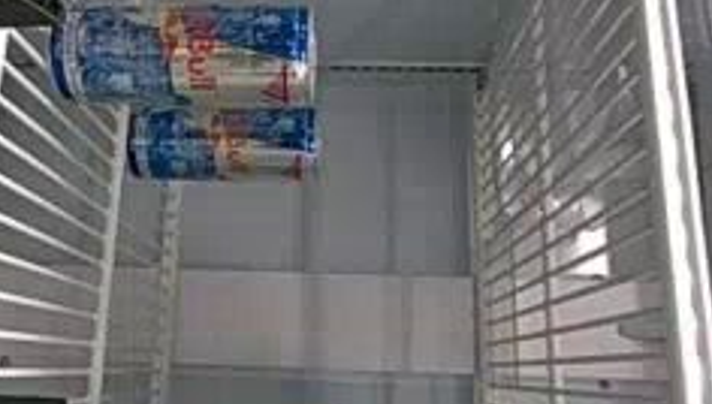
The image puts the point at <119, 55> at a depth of 12.4 inches.
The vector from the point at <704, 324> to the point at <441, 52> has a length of 15.4 inches.
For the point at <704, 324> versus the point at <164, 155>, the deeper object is the point at <164, 155>.
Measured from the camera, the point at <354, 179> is 24.6 inches away.
